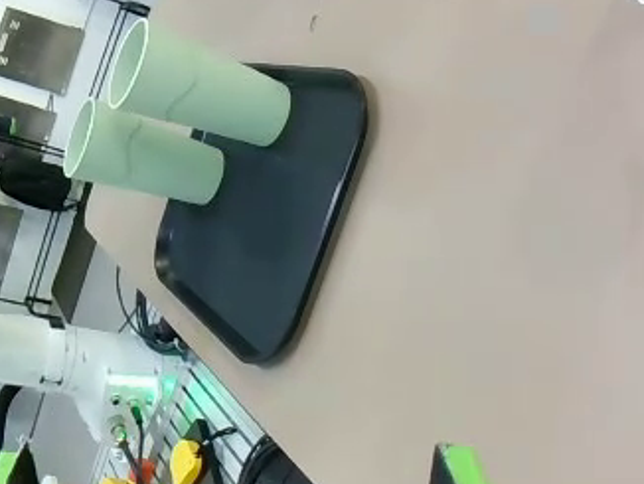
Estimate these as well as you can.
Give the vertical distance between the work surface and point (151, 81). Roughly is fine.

Around 6 inches.

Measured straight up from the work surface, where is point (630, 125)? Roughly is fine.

Around 0 inches.

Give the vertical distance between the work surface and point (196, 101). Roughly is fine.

Around 4 inches.

